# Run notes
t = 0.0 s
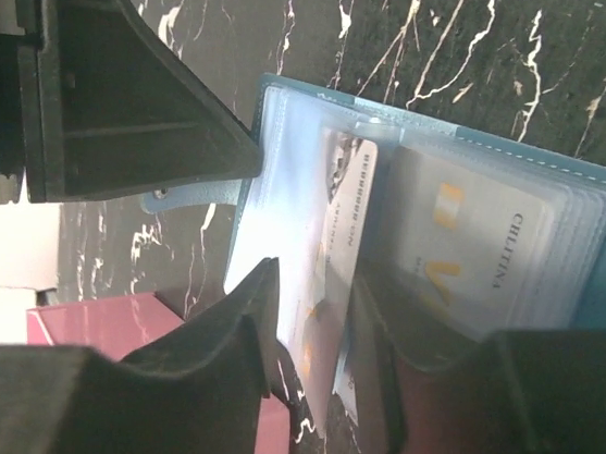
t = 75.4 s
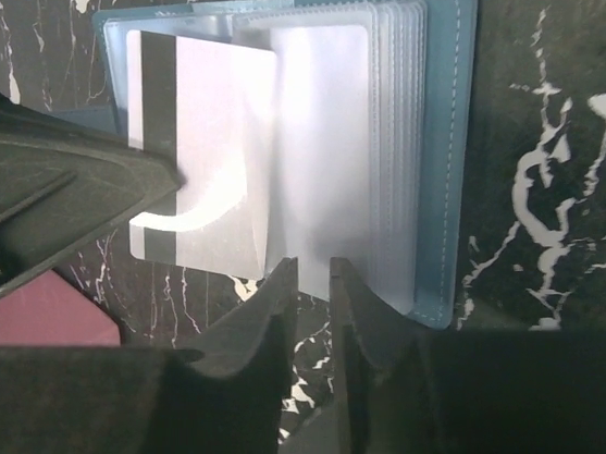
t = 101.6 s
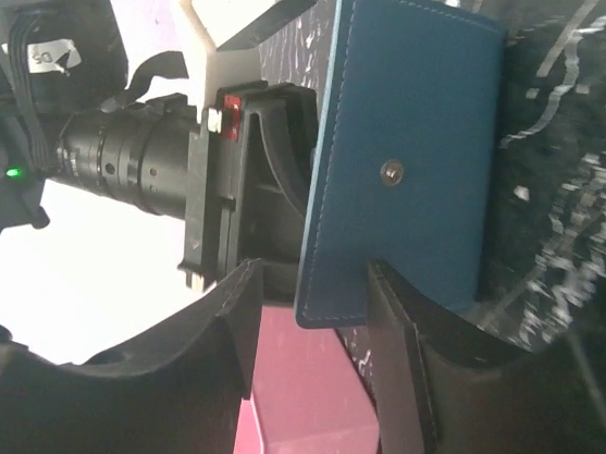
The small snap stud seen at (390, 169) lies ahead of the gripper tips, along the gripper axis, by 25mm.
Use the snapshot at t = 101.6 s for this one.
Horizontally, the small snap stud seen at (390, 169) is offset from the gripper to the right.
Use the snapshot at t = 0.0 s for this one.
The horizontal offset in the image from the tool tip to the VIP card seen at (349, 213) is 17mm to the right.
